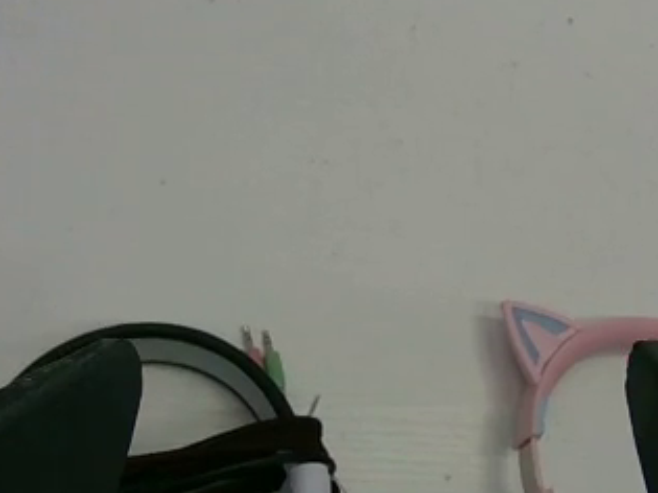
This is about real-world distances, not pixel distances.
Question: Calculate the distance from the spot at <26, 157> to the spot at <59, 44>. No need to be exact. Reply in plain English.
Answer: The distance separating the spot at <26, 157> and the spot at <59, 44> is roughly 69 millimetres.

Question: What's the distance from my viewpoint to the spot at <588, 329>? No need to be exact. Reply in plain English.
Answer: Measured from the camera, the spot at <588, 329> is 460 millimetres away.

Question: Looking at this photo, what's the depth of the spot at <26, 157>? No need to be exact. Reply in plain English.
Answer: The distance between the lens and the spot at <26, 157> is 430 millimetres.

Question: depth of the spot at <53, 32>
No need to be exact. Reply in plain English.
Answer: The distance between the camera and the spot at <53, 32> comes out to 458 millimetres.

Question: Taking depth into account, what's the distance between the spot at <462, 366> and the spot at <222, 393>? No need to be exact. Reply in plain English.
Answer: The spot at <462, 366> and the spot at <222, 393> sit about 130 millimetres from each other.

